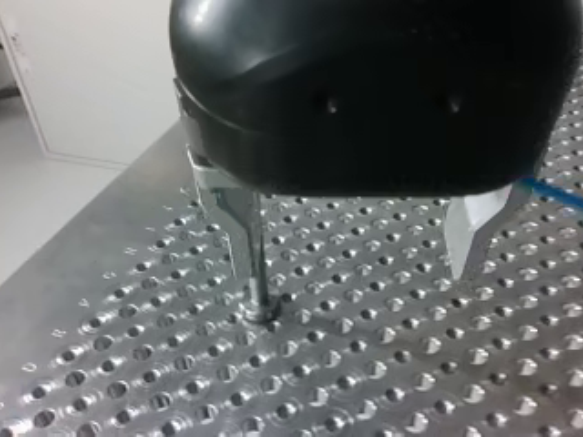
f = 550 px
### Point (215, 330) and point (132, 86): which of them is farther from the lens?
point (132, 86)

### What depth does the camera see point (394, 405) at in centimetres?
22.1

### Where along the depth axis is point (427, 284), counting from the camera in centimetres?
27.2

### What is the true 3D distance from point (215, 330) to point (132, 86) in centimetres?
127.2

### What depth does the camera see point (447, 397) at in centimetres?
22.2

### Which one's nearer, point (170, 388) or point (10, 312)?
point (170, 388)

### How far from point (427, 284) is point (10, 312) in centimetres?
20.2

